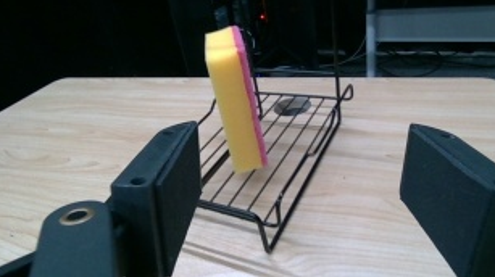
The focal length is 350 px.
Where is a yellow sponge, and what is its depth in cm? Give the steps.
Position in the image: (234, 100)
Edge pixels: (218, 103), (255, 95)
Size in pixels = √((255 − 218)² + (103 − 95)²) = 38 px
True size ≈ 3.0 cm
Distance = focal length × true size / size in pixels = 350 × 3.0 / 38 = 27.6 cm
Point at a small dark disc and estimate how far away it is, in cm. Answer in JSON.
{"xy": [292, 107], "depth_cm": 46.0}
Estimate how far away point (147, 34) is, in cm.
155.2
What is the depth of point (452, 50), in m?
1.823
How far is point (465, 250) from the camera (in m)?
0.074
